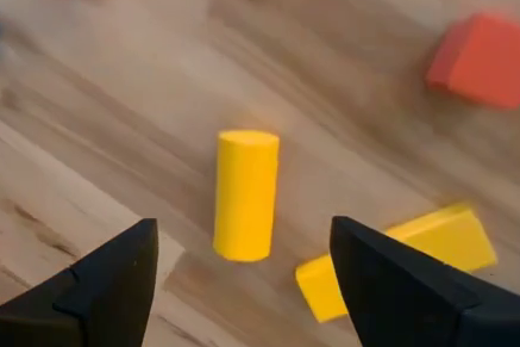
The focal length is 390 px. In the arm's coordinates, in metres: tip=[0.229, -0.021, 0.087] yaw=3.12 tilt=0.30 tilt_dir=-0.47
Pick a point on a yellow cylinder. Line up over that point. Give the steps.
Yellow cylinder: pixel (248, 147)
Spot straight below the gripper: (281, 166)
Gap right in the picture ≈ -0.014 m
Gap up in the picture ≈ 0.012 m
Picture right, in the arm's axes = (cos(yaw), sin(yaw)) = (cos(3.12), sin(3.12)) = (-1.000, 0.022)
Picture up, in the arm's axes = (-sin(yaw), cos(yaw)) = (-0.022, -1.000)
Move = gap right × picture right + gap up × picture up = -0.014 × (-1.000, 0.022) + 0.012 × (-0.022, -1.000) = (0.014, -0.012) m
Goal = tip + move = (0.229, -0.021) + (0.014, -0.012) = (0.243, -0.033) m
Distance to move = √(0.014² + (-0.012)²) = 0.018 m
Already lined up (within 0.02 m)? 0.018 < 0.02, so yes
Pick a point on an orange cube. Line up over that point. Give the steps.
Orange cube: pixel (494, 53)
Spot straight below the gripper: (281, 166)
Gap right in the picture ≈ 0.080 m
Gap up in the picture ≈ 0.052 m
Picture right, in the arm's axes = (cos(yaw), sin(yaw)) = (cos(3.12), sin(3.12)) = (-1.000, 0.022)
Picture up, in the arm's axes = (-sin(yaw), cos(yaw)) = (-0.022, -1.000)
Move = gap right × picture right + gap up × picture up = 0.080 × (-1.000, 0.022) + 0.052 × (-0.022, -1.000) = (-0.081, -0.050) m
Goal = tip + move = (0.229, -0.021) + (-0.081, -0.050) = (0.148, -0.071) m
Distance to move = √((-0.081)² + (-0.050)²) = 0.095 m
Already lined up (within 0.02 m)? 0.095 ≥ 0.02, so no
